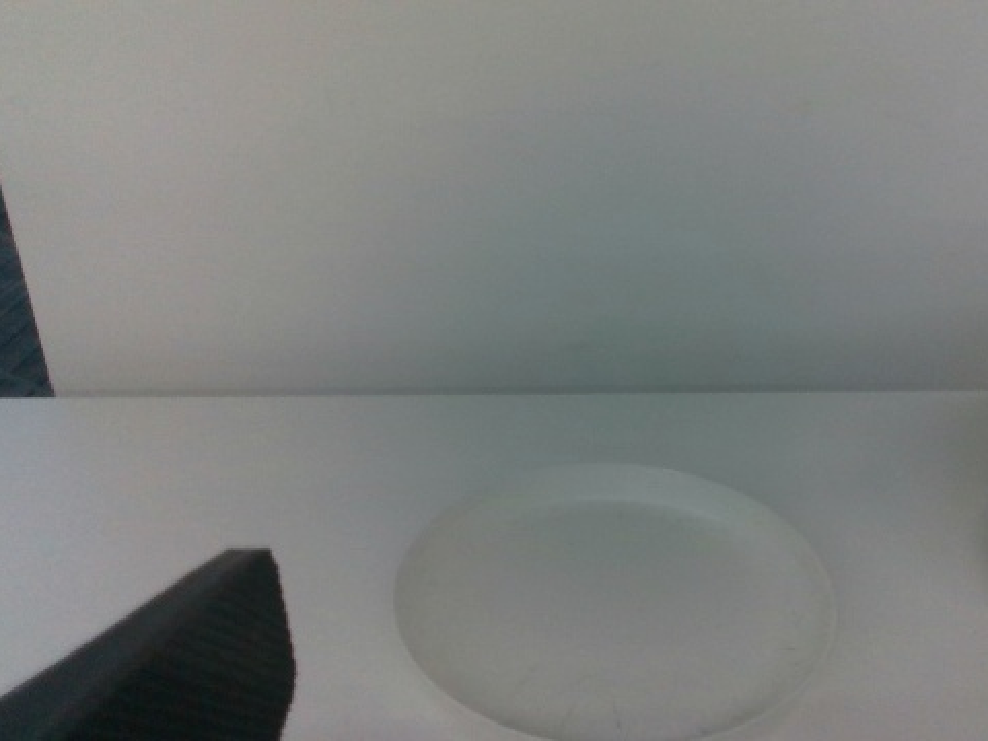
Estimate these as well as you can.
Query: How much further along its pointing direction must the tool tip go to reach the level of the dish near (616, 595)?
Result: ~24.6 centimetres
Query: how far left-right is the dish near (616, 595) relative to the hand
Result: left by 0.3 centimetres
